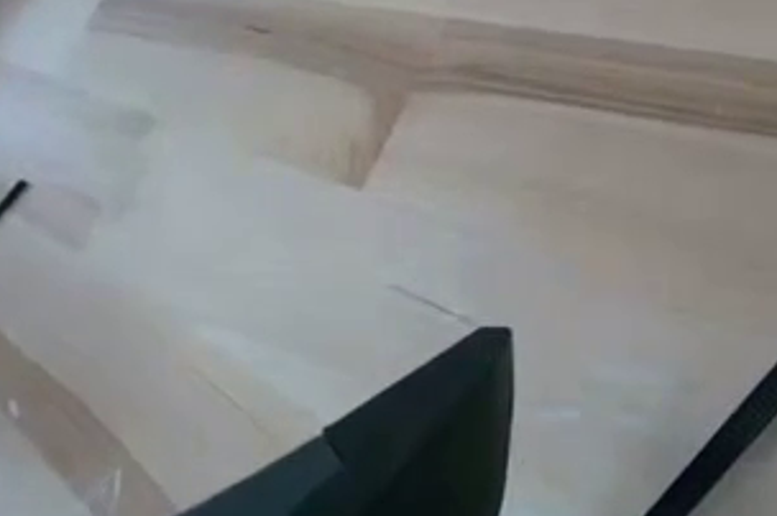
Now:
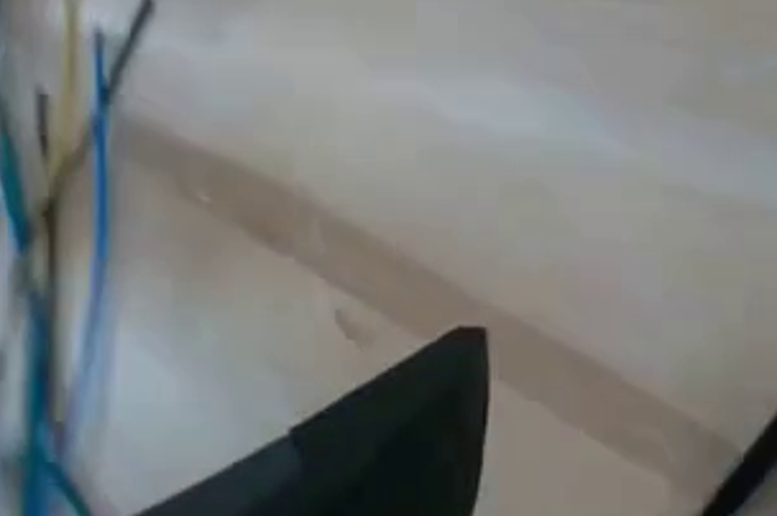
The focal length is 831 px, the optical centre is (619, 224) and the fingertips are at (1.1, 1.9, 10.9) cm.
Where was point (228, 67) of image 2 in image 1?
[82, 273]
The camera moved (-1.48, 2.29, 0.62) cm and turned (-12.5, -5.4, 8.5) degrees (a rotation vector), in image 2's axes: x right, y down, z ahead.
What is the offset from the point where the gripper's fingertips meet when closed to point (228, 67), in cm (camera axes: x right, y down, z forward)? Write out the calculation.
Same point in image 1: (82, 273)
Lens distortion: small
Without the rotation = (82, 273) rotated by (12.5, 5.4, -8.5) degrees = (186, 163)
Shift in y = 163 - 67 = 96 px
Pixels from centre = 163 - 224 = -61 px
Depth = (focal length · move down - pixels from centre · move ahead) / shift = (831 · 2.29 - (-61) · 0.62) / 96 = (1902.99 - (-37.82)) / 96 = 1940.81 / 96 = 20.2 cm
Right of the camera = (x - centre x) · depth / focal length = (228 - 619) · 20.2 / 831 = -9.5 cm
Down from the camera = (y - centre y) · depth / focal length = (67 - 224) · 20.2 / 831 = -3.8 cm
From the fingertips = (right, down, depth) - fingertips = (-9.5, -3.8, 20.2) - (1.1, 1.9, 10.9) = (-10.6, -5.7, 9.3) cm
If I closed now, would that point be between the fingertips? no
